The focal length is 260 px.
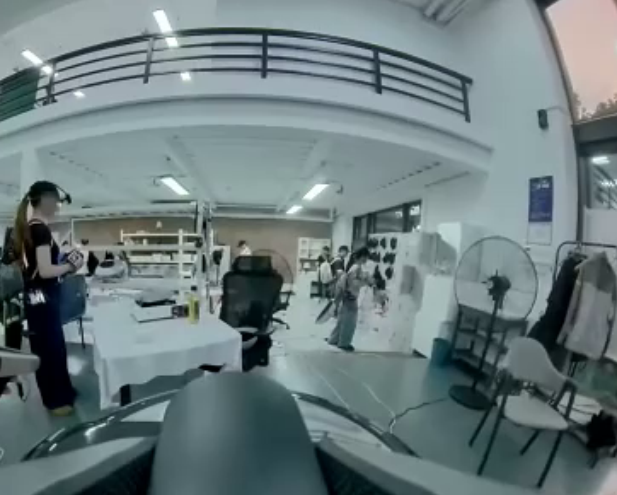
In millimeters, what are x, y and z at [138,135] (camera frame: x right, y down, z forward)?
(-1726, -1318, 2414)

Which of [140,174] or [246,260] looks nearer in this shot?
[246,260]

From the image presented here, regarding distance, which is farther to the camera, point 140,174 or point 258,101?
point 140,174

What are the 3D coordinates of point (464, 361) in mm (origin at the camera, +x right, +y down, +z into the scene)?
(2027, 1283, 2944)

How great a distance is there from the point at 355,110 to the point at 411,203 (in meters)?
2.930

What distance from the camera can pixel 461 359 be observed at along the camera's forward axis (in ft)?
9.765

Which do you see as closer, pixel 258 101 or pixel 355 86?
pixel 258 101

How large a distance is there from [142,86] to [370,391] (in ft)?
12.095

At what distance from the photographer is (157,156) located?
3.598 m

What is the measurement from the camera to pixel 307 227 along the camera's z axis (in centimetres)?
616.3

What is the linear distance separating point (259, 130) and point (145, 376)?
8.376ft

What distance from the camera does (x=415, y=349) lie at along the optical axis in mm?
3378

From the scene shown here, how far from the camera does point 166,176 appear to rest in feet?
12.567

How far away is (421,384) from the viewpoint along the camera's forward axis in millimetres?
2298

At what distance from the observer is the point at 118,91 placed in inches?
84.34

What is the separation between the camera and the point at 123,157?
11.228 ft

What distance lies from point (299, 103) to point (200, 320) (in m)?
2.318
